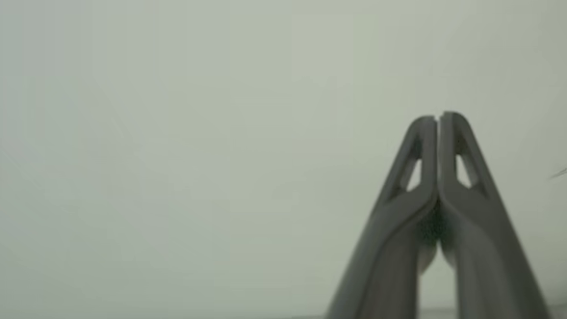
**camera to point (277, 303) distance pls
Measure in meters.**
0.923 meters

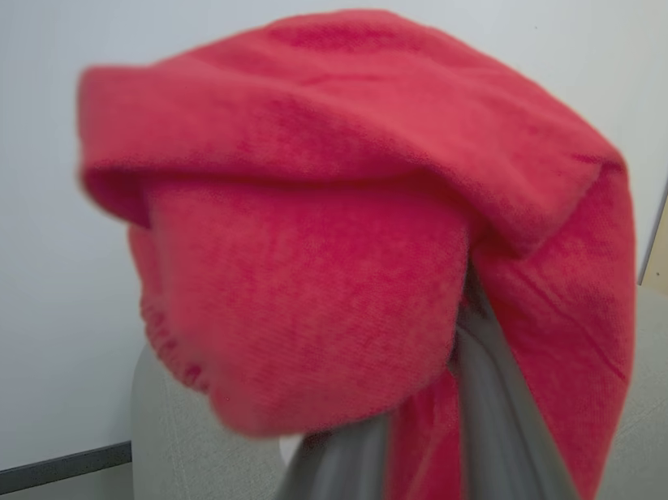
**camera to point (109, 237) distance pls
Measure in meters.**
0.687 meters

